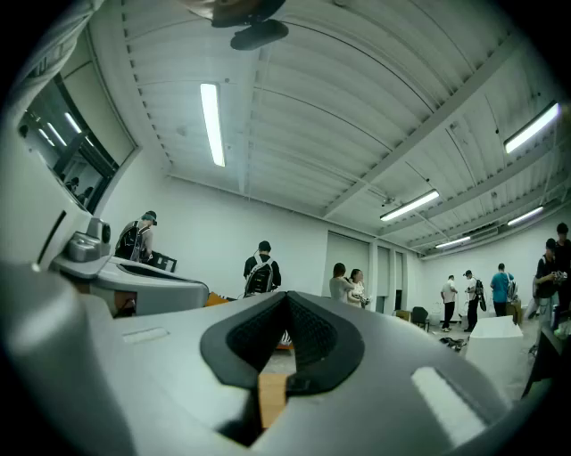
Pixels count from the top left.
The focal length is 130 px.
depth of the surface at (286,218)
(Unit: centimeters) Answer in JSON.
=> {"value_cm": 303.8}
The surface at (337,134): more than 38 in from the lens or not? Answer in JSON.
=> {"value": true}
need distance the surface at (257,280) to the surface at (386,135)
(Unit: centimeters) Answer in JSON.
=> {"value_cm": 241.9}
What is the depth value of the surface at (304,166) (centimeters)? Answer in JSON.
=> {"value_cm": 203.4}
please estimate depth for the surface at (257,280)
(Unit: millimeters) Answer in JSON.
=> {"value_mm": 1577}
